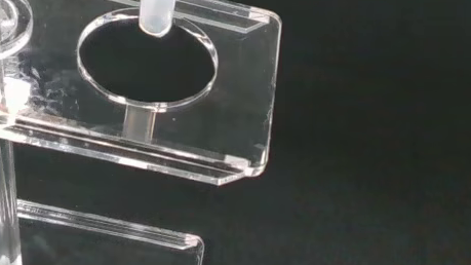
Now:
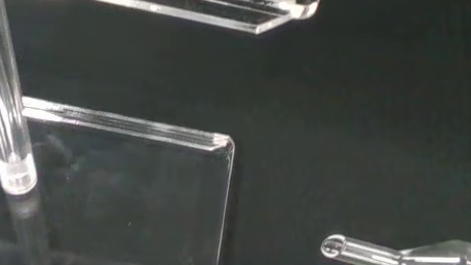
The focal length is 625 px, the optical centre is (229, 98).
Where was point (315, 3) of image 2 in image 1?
[263, 166]
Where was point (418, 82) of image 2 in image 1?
[370, 187]
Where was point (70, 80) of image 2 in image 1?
[56, 182]
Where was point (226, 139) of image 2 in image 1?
[196, 239]
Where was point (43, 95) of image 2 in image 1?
[31, 196]
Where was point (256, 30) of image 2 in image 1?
[217, 182]
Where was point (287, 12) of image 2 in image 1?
[242, 171]
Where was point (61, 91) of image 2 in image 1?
[47, 193]
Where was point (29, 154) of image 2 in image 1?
[18, 257]
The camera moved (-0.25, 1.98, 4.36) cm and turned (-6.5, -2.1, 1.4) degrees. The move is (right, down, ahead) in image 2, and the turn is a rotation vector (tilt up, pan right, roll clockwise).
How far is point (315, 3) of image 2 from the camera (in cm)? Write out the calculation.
Same point in image 1: (263, 166)
Lens distortion: small
With the camera's turn undone = (263, 166) rotated by (6.5, 2.1, -1.4) degrees = (287, 94)
Shift in y = 94 - 3 = 91 px
Pixels from centre = 94 - 98 = -4 px
Depth = (focal length * move down - pixels from centre * move ahead) / shift = (625 * 1.98 - (-4) * 4.36) / 91 = (1237.5 - (-17.44)) / 91 = 1254.94 / 91 = 13.8 cm
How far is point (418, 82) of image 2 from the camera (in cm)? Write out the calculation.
Same point in image 1: (370, 187)
Lens distortion: small
With the camera's turn undone = (370, 187) rotated by (6.5, 2.1, -1.4) degrees = (394, 112)
Shift in y = 112 - 82 = 30 px
Pixels from centre = 112 - 98 = 14 px
Depth = (focal length * move down - pixels from centre * move ahead) / shift = (625 * 1.98 - 14 * 4.36) / 30 = (1237.5 - 61.04) / 30 = 1176.46 / 30 = 39.2 cm
